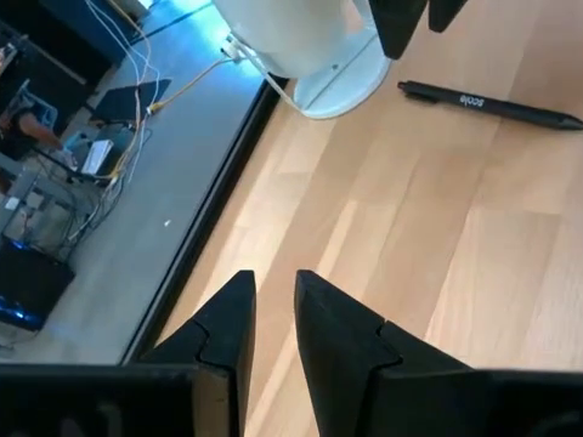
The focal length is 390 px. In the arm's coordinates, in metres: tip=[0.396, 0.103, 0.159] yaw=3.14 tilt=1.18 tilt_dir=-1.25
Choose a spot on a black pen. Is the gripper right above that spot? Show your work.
Black pen: pixel (556, 120)
Going straight down, the gripper lands at: (449, 422)
Error right in the image ≈ 0.122 m
Error up in the image ≈ 0.150 m
Image right, in the arm's axes = (cos(yaw), sin(yaw)) = (cos(3.14), sin(3.14)) = (-1.000, 0.002)
Image up, in the arm's axes = (-sin(yaw), cos(yaw)) = (-0.002, -1.000)
Move = error right · image right + error up · image up = 0.122 · (-1.000, 0.002) + 0.150 · (-0.002, -1.000) = (-0.122, -0.150) m
New position = tip + move = (0.396, 0.103) + (-0.122, -0.150) = (0.274, -0.047) m
Distance to move = √((-0.122)² + (-0.150)²) = 0.193 m
Lined up (within 0.02 m)? 0.193 ≥ 0.02, so no
